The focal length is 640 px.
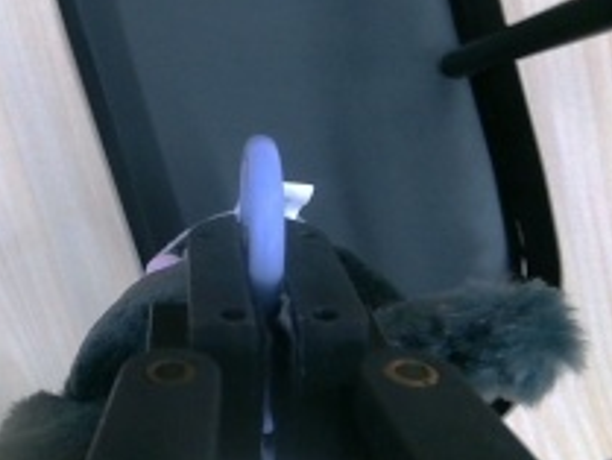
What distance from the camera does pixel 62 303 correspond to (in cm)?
26.6

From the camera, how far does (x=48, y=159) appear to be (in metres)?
0.26

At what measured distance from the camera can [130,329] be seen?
106 millimetres

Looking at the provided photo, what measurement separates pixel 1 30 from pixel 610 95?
0.25 metres

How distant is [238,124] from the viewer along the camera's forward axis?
0.27 m

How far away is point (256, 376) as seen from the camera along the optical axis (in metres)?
0.08

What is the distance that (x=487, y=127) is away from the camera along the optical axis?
0.28m

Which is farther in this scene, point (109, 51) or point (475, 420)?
point (109, 51)

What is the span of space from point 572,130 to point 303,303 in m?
0.23

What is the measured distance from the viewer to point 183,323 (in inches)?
3.37

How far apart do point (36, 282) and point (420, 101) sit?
0.18 meters

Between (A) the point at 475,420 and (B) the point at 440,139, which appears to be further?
(B) the point at 440,139

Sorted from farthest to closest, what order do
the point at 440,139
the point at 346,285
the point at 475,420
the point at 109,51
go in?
the point at 440,139, the point at 109,51, the point at 346,285, the point at 475,420

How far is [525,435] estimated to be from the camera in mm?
305

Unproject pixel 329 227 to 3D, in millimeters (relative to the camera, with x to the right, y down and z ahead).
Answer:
(9, -1, 275)

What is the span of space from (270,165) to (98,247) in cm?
18.5

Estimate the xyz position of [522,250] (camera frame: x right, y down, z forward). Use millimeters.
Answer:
(88, 9, 285)

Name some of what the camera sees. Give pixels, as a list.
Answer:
- plush toy (469, 320)
